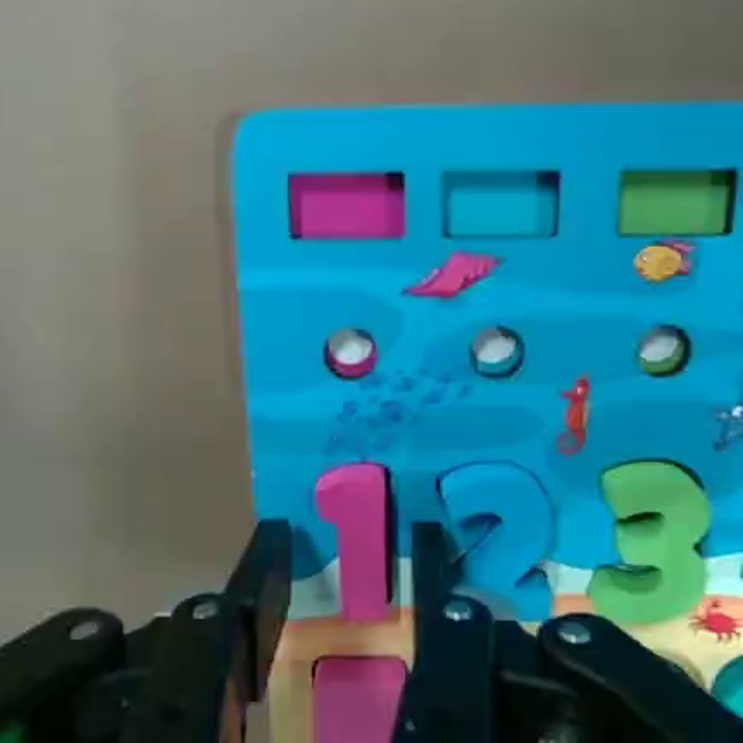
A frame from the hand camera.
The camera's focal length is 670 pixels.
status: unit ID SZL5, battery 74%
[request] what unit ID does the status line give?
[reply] Unit ID SZL5
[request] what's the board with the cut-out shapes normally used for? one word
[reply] Learning
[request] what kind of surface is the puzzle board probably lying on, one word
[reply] Tabletop
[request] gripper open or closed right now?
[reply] Open
[request] Measure how far the early education toy board located at x=609, y=140 is from the gripper's fingertips. Give it in inches.
[reply] about 4.4 in
